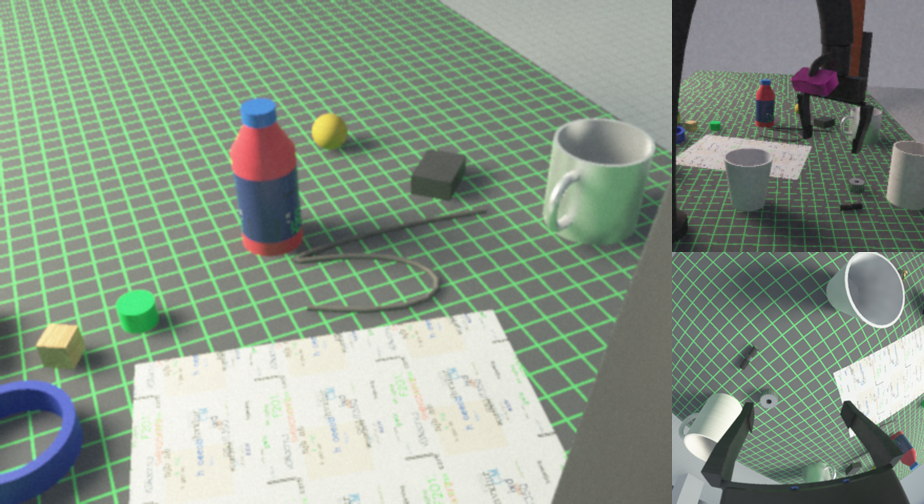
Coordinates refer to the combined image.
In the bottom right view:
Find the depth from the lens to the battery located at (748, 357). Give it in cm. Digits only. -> 21.7
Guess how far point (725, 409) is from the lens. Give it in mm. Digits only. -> 219
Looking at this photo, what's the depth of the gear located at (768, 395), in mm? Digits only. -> 243
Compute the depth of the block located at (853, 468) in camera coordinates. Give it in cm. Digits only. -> 41.7
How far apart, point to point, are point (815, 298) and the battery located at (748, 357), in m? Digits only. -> 0.141
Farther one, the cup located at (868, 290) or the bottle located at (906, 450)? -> bottle
